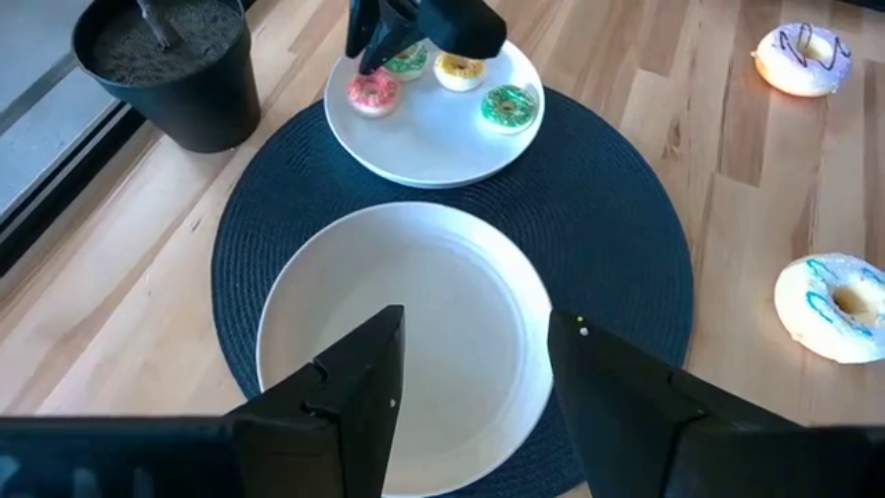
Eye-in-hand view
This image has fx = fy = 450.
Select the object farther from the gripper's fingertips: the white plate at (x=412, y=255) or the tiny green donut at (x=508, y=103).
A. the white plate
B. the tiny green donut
B
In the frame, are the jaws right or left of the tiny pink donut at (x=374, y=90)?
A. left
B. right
B
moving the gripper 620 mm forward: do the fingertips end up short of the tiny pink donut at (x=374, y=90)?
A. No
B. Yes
A
